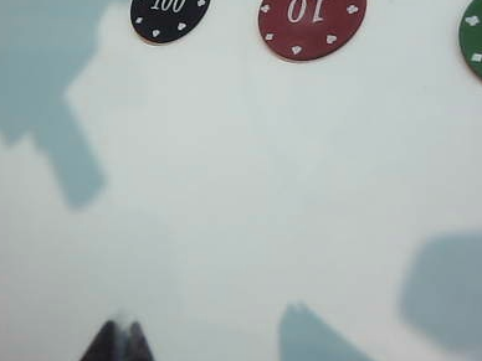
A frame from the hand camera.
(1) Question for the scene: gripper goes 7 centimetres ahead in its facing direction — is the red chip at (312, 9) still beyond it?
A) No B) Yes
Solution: B) Yes
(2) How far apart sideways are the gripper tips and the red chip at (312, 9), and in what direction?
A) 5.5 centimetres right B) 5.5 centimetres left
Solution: A) 5.5 centimetres right
